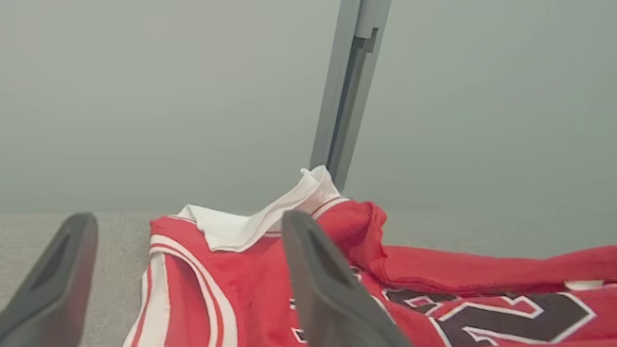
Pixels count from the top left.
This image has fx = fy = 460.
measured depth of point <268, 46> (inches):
25.5
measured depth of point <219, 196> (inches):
28.1
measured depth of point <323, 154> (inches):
29.6
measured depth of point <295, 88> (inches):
27.1
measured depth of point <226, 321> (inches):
10.4
